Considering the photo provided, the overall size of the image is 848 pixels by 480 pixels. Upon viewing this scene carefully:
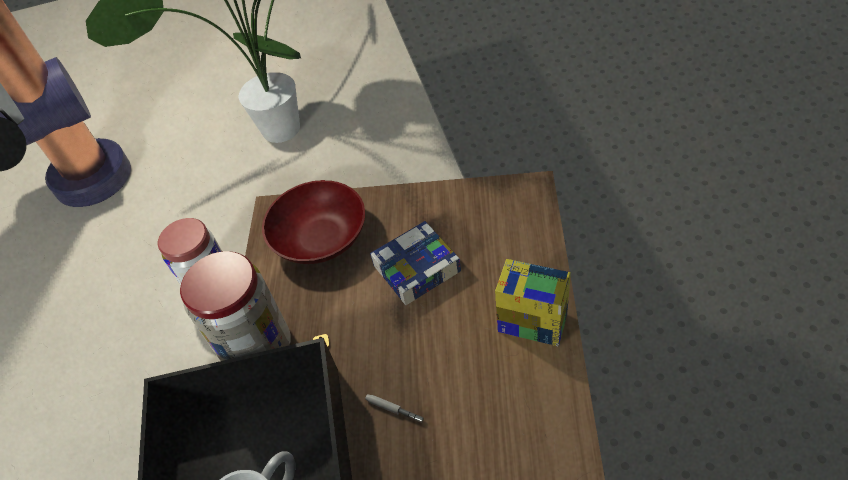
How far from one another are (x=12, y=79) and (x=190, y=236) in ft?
1.042

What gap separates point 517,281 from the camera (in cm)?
77.3

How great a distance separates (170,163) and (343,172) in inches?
11.09

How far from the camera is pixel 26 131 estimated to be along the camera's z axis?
3.083ft

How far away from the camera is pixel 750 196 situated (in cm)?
204.6

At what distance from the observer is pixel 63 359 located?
88.9 centimetres

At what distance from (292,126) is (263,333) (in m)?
0.402

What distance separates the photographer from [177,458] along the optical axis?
78.3 centimetres

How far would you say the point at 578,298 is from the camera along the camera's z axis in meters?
1.901

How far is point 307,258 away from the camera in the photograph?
93.2 centimetres

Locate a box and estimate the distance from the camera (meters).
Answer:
(532, 301), 0.761 meters

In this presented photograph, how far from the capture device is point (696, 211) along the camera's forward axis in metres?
2.035

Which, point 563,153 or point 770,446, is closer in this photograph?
point 770,446

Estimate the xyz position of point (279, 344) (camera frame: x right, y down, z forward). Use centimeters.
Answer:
(-17.0, 12.3, 82.7)

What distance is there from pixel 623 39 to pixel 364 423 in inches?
84.67

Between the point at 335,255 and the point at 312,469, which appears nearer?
the point at 312,469

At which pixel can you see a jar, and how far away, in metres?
(233, 306), 0.735 metres

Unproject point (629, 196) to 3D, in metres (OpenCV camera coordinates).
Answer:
(0.614, -0.130, 2.099)

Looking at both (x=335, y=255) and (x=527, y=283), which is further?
(x=335, y=255)
